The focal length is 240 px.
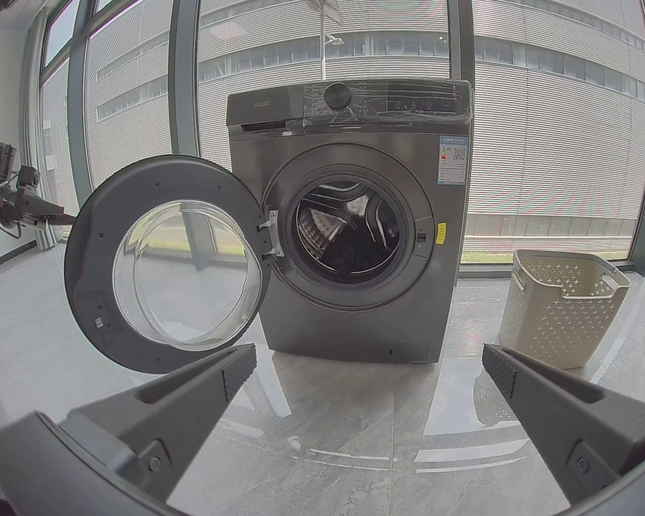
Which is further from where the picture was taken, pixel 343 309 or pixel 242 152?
pixel 343 309

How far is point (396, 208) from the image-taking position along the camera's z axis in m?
0.541

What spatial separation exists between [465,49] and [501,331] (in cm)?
114.9

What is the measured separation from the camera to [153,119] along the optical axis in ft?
4.174

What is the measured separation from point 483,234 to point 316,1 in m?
1.489

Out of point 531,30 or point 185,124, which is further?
point 185,124

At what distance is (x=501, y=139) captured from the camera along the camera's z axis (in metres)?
0.855

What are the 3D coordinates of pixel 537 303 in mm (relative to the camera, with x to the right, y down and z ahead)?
(588, 151, 517)

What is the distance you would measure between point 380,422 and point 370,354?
8.62 inches

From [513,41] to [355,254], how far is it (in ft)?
4.048

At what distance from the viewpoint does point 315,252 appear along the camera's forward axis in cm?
67.0

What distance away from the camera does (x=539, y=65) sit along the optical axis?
0.624 m

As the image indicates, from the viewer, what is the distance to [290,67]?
3.300 feet

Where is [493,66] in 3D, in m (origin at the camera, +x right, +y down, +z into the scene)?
(0.750, -0.855, 0.706)

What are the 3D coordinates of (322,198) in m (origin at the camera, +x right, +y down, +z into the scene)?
(-0.002, -0.146, 0.586)

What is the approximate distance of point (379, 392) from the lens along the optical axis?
68.7 centimetres

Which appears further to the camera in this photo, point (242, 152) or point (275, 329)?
point (275, 329)

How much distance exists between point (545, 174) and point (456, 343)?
3.175 feet

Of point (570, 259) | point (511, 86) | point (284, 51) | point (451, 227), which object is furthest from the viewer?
point (284, 51)

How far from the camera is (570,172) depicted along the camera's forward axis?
810 millimetres

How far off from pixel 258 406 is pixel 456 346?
2.287ft

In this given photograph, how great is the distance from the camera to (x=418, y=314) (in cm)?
65.0

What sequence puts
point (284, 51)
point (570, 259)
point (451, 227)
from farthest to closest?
point (284, 51)
point (570, 259)
point (451, 227)
